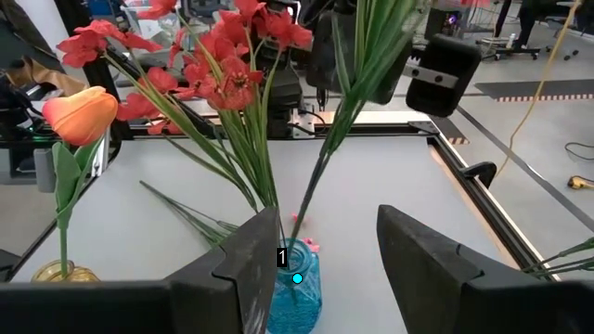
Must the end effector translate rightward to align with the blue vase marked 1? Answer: No
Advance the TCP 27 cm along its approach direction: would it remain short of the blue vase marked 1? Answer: No
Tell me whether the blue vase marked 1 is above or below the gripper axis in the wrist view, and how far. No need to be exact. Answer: 15 cm down
